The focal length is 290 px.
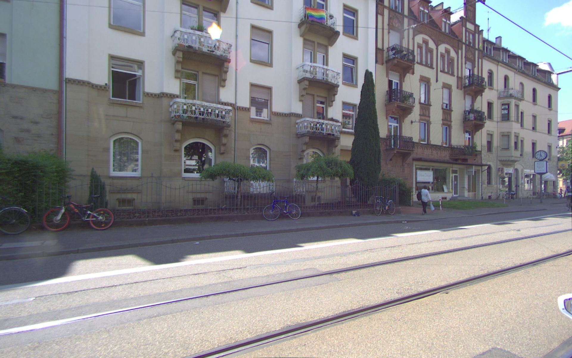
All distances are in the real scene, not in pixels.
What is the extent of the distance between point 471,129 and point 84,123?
33.9 metres

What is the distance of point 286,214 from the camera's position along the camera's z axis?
1229 centimetres

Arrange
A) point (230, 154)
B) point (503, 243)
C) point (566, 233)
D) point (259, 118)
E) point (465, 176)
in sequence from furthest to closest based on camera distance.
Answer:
point (465, 176) > point (259, 118) > point (230, 154) > point (566, 233) > point (503, 243)

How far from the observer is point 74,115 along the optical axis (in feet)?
43.6

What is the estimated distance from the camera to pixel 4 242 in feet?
22.2

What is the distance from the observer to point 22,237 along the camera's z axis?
286 inches

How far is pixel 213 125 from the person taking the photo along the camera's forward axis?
1633cm

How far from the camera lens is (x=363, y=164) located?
50.4ft

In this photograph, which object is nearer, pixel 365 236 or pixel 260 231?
pixel 365 236

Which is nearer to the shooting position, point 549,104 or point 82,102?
point 82,102

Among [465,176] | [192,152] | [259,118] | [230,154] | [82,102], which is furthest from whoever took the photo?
[465,176]

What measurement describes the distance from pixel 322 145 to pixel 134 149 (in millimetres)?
11588

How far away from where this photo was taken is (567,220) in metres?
12.7

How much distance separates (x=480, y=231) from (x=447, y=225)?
148 cm

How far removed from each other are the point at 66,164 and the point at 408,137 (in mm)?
24219

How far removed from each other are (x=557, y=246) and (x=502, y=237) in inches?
53.5

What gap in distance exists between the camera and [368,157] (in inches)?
607

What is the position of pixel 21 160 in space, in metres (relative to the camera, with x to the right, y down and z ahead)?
(-7.28, -0.54, 8.02)

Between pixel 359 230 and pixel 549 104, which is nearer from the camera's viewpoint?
pixel 359 230

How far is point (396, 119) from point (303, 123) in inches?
402

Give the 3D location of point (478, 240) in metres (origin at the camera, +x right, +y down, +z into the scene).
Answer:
(5.19, 1.55, 7.99)

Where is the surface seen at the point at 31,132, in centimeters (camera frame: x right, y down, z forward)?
(-1107, -204, 1263)

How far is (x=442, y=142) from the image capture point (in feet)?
95.4
